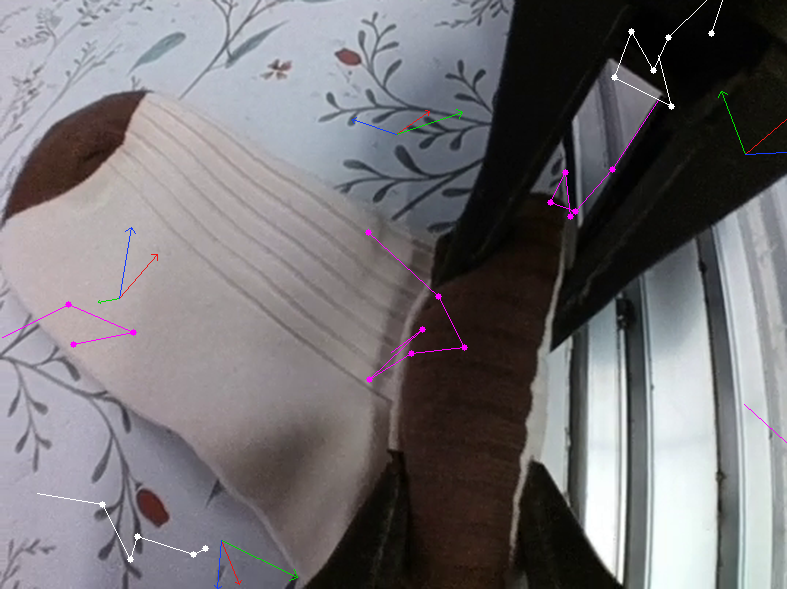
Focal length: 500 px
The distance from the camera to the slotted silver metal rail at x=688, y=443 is 12 cm.
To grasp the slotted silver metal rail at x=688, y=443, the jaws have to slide right.
